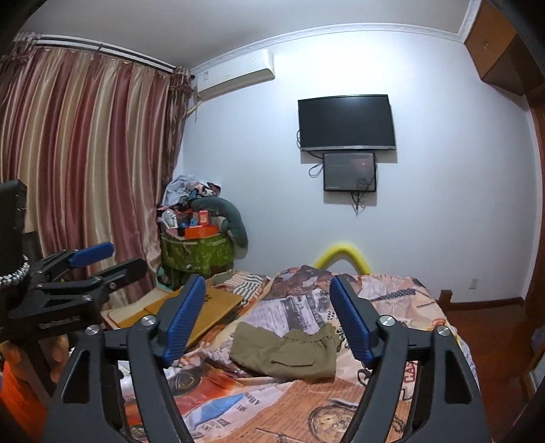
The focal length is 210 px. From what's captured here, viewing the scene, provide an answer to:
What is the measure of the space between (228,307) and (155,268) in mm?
1136

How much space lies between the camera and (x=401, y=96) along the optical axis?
3.797 ft

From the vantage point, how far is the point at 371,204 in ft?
4.709

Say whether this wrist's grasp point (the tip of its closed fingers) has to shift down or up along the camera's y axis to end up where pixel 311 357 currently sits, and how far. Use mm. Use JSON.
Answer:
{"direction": "down", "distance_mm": 299}

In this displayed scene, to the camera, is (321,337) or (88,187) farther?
(88,187)

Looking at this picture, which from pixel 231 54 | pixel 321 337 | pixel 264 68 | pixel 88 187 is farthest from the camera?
pixel 231 54

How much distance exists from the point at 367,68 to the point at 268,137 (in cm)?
108.0

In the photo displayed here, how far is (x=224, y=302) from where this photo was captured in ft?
2.983

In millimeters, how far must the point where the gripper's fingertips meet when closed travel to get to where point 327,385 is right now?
447

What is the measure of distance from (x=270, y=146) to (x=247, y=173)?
0.325 m

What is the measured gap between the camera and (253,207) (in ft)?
6.154

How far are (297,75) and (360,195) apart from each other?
1.169 m

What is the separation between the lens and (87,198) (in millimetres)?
1186

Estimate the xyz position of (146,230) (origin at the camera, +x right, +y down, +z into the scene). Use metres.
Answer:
(-1.114, 0.044, 1.731)

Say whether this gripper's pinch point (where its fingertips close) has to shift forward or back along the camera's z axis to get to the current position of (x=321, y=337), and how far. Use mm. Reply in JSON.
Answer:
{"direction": "forward", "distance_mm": 386}

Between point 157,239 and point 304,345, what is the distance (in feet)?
5.757

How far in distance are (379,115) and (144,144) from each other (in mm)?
2063

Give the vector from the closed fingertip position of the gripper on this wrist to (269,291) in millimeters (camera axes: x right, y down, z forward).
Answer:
(12, 258, 797)

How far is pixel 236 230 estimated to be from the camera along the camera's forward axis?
184.6 cm

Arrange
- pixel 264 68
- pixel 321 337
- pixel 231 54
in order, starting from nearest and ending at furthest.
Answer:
1. pixel 321 337
2. pixel 264 68
3. pixel 231 54

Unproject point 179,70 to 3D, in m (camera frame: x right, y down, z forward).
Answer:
(-0.995, -1.784, 1.766)

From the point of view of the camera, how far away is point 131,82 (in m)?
1.358

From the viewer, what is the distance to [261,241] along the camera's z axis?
1.889 m

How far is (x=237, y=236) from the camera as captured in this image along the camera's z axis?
186.8 cm

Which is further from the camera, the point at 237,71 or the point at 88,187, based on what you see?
the point at 237,71

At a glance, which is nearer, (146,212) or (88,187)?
(88,187)

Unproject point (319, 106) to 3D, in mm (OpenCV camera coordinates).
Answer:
(411, -922, 1403)
